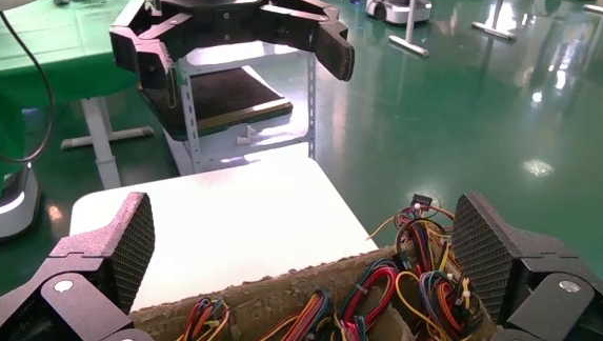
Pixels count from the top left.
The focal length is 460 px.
If I'm looking through this camera, how far away is the surface at 93,51? Use a full sentence. The surface at 93,51 has a depth from the camera of 1.25 m.
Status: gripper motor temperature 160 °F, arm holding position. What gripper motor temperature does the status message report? The status message reports a gripper motor temperature of 160 °F.
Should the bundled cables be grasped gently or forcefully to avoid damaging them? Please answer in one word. Gently
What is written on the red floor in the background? The floor is green, without visible writing.
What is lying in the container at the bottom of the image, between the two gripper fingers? Several bundles of multicoloured wires are lying there.
Of the two, the surface at 441,95 and the surface at 376,272, which one is farther back? Use a full sentence. Depth comparison of the surface at 441,95 and the surface at 376,272: the farther is the surface at 441,95.
Work out which of the surface at 86,34 and the carton at 244,288 is closer to the camera. Use a full sentence. Looking at the surface at 86,34 and the carton at 244,288, the camera sits closer to the carton at 244,288.
